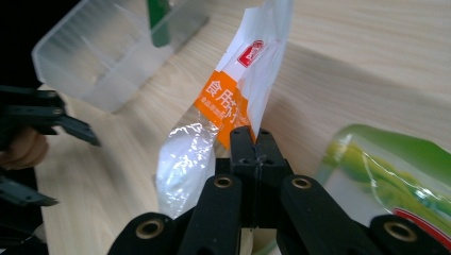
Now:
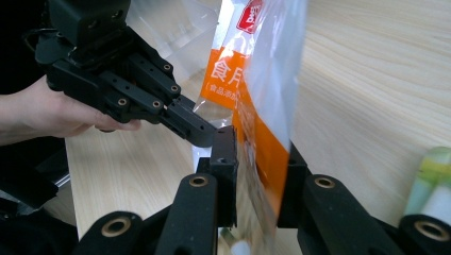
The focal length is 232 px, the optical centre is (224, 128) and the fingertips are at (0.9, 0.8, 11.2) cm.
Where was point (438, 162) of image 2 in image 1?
[341, 143]
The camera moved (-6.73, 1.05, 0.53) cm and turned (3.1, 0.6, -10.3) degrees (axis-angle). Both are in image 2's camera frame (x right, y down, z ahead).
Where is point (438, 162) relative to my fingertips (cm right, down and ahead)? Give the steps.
In image 1: (341, 143)
Lens distortion: small
Without the rotation = (341, 143) rotated by (-3.1, -0.6, 10.3) degrees = (333, 176)
Disparity in x = 333 - 438 = -105 px
Pixels from centre = 333 - 224 = 109 px
Depth = (focal length * move right - pixels from centre * move ahead) / disparity = (232 * (-6.73) - 109 * 0.53) / (-105) = (-1561.36 - 57.77) / (-105) = -1619.13 / (-105) = 15.4 cm
Right of the camera ≈ 14.4 cm
Down from the camera ≈ 2.3 cm
From the fingertips = (right, down, depth) - fingertips = (14.4, 2.3, 15.4) - (0.9, 0.8, 11.2) = (13.5, 1.5, 4.2) cm
Between the fingers? no
